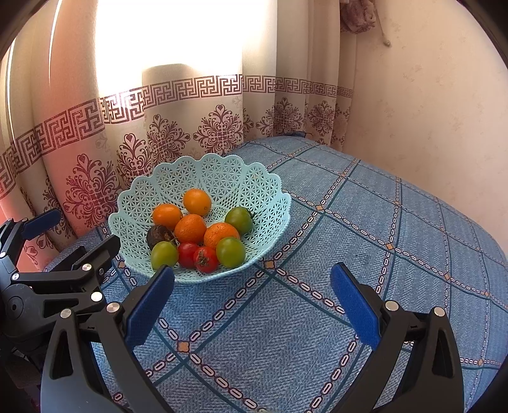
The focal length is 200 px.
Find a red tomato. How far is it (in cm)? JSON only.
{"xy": [205, 258], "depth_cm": 17.6}
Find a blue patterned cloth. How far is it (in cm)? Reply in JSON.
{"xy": [267, 336], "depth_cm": 15.2}
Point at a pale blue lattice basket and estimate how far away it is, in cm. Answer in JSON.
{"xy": [231, 182], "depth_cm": 29.5}
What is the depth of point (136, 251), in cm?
18.6
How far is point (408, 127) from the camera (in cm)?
69.2
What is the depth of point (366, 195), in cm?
31.8
